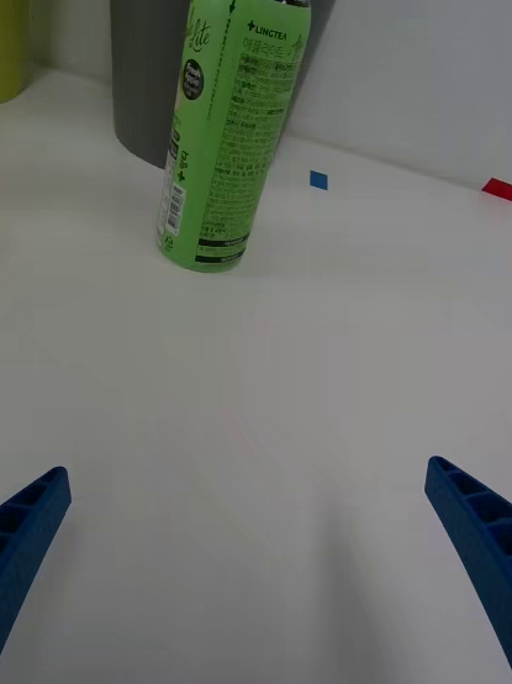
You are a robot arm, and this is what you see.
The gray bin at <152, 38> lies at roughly 35 centimeters from the camera.
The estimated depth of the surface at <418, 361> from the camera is 32 centimeters.
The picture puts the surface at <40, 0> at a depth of 48 centimeters.
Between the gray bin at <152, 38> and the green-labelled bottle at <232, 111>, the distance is 16 centimeters.
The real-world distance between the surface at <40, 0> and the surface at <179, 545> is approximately 55 centimeters.
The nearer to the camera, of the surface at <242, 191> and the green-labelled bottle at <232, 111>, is the green-labelled bottle at <232, 111>.
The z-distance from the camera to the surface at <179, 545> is 20 centimeters.
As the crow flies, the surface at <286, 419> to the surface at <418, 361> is 12 centimeters.
